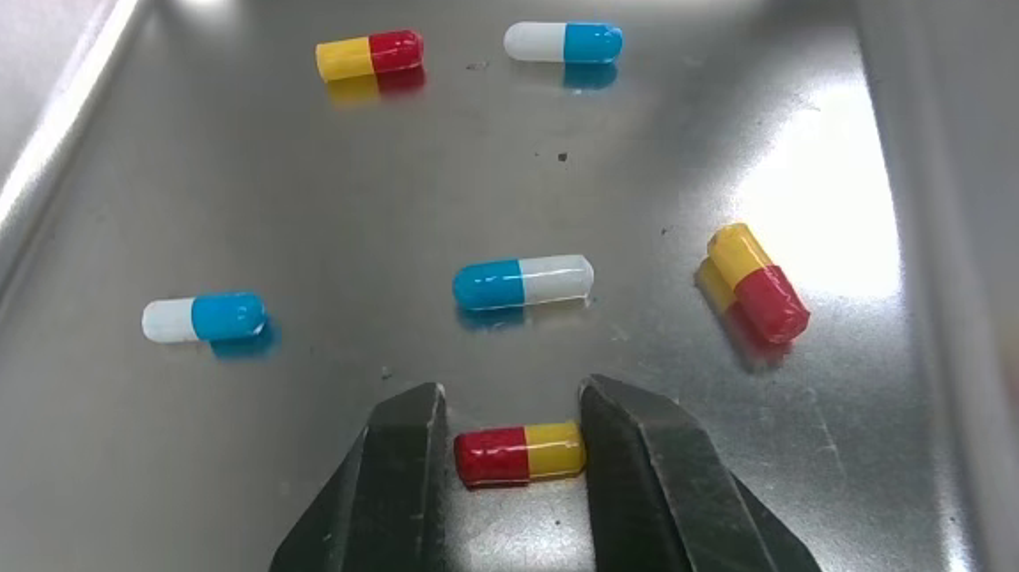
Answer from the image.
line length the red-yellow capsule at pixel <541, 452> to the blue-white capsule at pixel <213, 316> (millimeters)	56
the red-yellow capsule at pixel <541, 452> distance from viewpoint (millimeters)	97
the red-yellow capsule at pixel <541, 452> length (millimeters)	18
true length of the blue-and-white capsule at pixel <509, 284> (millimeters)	22
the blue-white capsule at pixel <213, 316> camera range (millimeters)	110
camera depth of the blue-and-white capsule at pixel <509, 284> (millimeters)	109
